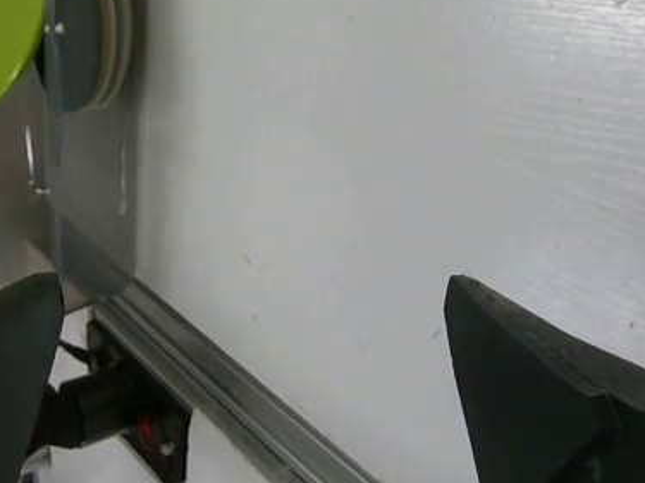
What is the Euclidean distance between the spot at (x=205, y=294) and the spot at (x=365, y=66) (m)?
about 0.241 meters
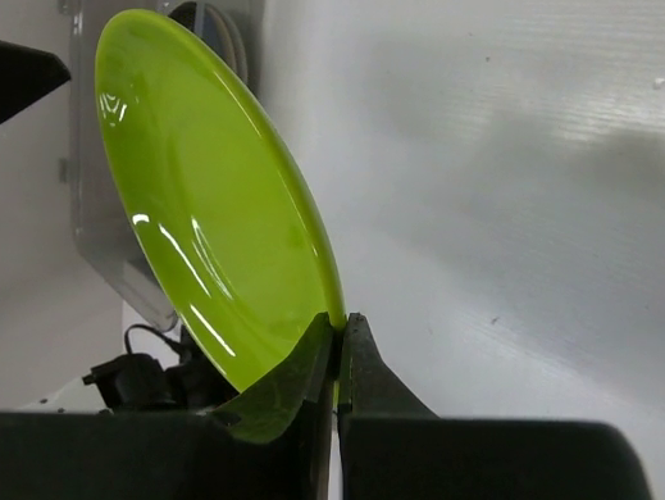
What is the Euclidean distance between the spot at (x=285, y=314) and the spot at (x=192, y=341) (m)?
about 0.518 meters
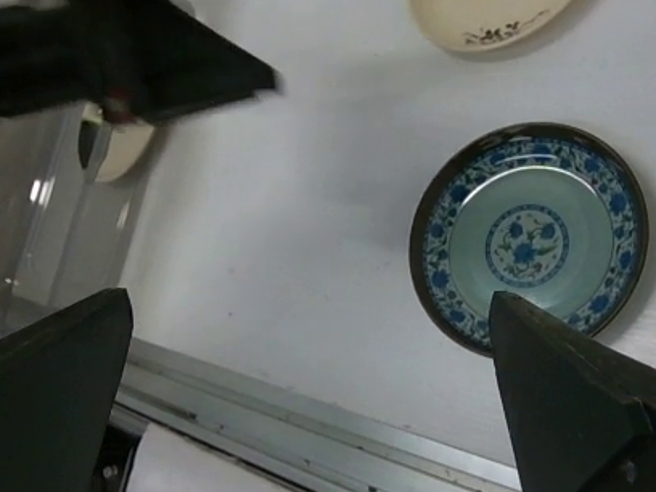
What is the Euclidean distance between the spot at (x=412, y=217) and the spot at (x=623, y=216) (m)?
about 0.146 meters
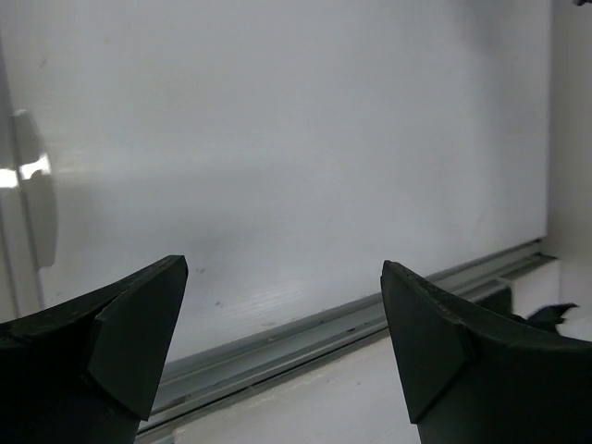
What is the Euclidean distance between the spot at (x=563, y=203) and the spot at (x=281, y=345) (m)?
about 0.671 meters
